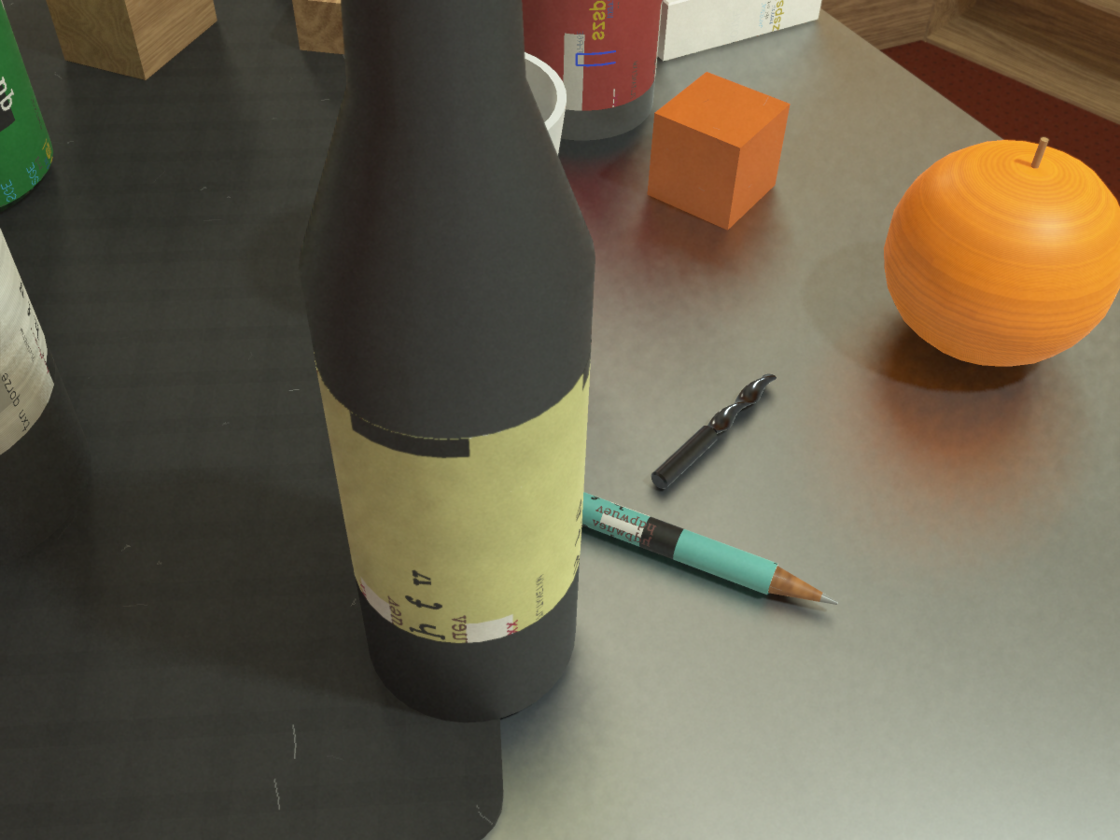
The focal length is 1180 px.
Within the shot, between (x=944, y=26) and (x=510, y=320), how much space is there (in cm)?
203.0

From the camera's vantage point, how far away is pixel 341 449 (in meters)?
0.256

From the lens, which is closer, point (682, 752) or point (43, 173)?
point (682, 752)

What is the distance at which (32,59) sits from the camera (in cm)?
54.7

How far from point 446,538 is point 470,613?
0.030m

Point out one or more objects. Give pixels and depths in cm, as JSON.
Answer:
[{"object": "pen", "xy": [695, 550], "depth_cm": 35.3}]

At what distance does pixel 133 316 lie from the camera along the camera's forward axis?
42.8 cm

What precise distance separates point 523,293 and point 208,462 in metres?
0.198

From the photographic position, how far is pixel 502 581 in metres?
0.275

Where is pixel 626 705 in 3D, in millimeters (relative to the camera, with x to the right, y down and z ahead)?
(19, 79, 327)

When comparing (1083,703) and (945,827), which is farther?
(1083,703)

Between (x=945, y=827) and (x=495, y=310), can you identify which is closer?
(x=495, y=310)

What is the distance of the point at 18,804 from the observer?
0.990ft

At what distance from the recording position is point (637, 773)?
314 millimetres

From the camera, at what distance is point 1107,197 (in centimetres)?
38.3

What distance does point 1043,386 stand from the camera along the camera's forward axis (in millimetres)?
416

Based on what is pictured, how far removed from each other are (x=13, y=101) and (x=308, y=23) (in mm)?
148

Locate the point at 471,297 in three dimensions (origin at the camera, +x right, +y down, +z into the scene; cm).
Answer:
(-1.6, -2.2, 21.5)
